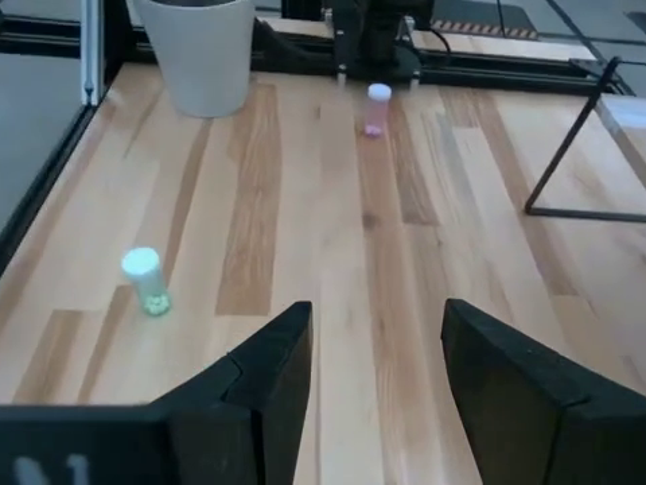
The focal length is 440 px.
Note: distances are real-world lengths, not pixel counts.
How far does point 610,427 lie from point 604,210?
53.7cm

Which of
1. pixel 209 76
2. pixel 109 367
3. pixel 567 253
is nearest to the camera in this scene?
pixel 109 367

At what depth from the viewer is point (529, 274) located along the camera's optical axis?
42.4 cm

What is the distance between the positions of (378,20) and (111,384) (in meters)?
0.54

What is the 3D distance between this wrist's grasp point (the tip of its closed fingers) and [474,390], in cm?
3.0

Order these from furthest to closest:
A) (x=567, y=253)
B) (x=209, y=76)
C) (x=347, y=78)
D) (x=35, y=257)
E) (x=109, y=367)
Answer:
(x=347, y=78) → (x=209, y=76) → (x=567, y=253) → (x=35, y=257) → (x=109, y=367)

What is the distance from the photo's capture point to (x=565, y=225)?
0.47 meters

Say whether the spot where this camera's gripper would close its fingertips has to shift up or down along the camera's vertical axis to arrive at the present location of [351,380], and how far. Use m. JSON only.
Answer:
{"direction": "down", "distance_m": 0.089}

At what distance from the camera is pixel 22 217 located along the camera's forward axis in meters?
0.42

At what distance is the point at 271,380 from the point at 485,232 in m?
0.43

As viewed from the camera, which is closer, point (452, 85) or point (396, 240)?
point (396, 240)

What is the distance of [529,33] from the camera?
278.0 centimetres

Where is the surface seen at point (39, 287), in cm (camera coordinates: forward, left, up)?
(37.5, 24.0, -3.8)

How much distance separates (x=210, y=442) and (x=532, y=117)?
2.214ft

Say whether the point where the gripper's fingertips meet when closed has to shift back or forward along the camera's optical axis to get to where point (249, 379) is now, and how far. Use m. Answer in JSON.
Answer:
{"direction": "back", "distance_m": 0.043}

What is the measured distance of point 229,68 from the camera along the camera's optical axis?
506 millimetres

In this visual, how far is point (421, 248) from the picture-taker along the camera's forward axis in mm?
435

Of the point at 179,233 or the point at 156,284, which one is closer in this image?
the point at 156,284

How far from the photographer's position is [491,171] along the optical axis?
524mm

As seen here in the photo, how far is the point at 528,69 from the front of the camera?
672 millimetres

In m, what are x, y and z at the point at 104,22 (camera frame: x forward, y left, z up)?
(0.560, 0.277, 0.279)

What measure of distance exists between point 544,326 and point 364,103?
371 mm

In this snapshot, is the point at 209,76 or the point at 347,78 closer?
the point at 209,76

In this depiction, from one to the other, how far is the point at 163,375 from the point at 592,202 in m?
0.49

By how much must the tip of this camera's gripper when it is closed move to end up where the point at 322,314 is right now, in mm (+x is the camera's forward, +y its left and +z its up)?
(270, 15, -43)

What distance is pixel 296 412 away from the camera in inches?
3.42

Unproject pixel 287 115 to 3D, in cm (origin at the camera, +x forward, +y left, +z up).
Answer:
(56.7, 4.6, 16.4)
